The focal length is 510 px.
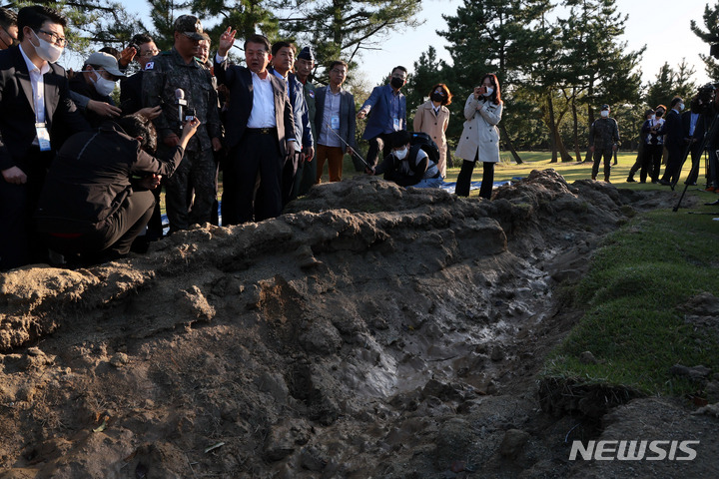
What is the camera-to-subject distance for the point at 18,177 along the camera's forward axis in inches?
132

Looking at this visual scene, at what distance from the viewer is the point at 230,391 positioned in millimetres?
3055

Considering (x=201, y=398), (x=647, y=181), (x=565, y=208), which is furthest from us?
(x=647, y=181)

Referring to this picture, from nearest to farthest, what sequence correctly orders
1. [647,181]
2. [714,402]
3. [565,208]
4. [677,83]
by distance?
1. [714,402]
2. [565,208]
3. [647,181]
4. [677,83]

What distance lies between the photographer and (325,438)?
9.80 ft

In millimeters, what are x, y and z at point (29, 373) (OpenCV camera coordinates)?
(-1735, 706, 2684)

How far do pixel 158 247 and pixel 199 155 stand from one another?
120 cm

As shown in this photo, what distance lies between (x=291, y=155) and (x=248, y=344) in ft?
7.72

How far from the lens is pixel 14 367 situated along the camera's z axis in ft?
8.80

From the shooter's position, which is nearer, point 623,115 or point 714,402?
point 714,402

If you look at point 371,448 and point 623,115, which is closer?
point 371,448

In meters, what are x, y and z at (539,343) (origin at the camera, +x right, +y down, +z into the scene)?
(1.45, 0.84, 4.09)

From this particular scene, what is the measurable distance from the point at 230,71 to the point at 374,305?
2552 millimetres

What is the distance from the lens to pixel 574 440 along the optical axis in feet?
8.11

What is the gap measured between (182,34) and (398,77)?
3.78 m

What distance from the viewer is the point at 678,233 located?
6.27m

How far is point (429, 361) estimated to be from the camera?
4.10m

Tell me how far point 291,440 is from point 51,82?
3.05m

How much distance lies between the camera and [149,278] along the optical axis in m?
3.29

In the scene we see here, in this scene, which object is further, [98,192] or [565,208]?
[565,208]

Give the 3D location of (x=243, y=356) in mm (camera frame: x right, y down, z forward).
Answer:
(-748, 755, 3283)

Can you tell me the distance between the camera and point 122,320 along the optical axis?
316cm

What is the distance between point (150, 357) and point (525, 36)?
90.9 feet
